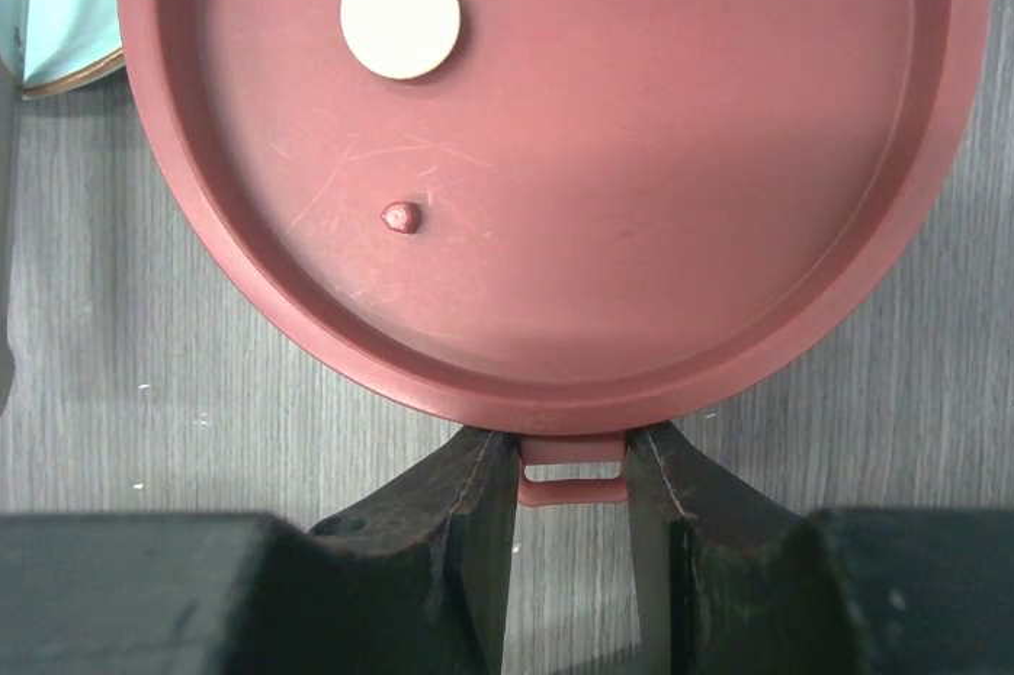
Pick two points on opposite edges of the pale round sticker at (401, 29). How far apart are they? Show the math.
Real size ≈ 2.0 cm
Edges: (342, 29), (459, 29)
Size in the image = 459 - 342 = 117 px
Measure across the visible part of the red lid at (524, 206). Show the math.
Real size ≈ 12.7 cm
Edges: (182, 206), (930, 206)
Size in the image = 930 - 182 = 748 px
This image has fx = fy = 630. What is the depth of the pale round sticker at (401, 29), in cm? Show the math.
Depth = focal length · real size / size in the image = 630 · 2.0 / 117 = 10.8 cm
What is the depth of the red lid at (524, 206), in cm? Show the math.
Depth = focal length · real size / size in the image = 630 · 12.7 / 748 = 10.7 cm
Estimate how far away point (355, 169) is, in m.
0.112
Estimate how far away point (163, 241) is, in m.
0.208
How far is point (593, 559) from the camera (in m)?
0.209
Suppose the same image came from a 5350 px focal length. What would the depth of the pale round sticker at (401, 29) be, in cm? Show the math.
Depth = focal length · real size / size in the image = 5350 · 2.0 / 117 = 91.5 cm
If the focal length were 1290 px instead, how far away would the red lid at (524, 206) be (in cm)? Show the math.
Depth = focal length · real size / size in the image = 1290 · 12.7 / 748 = 21.9 cm
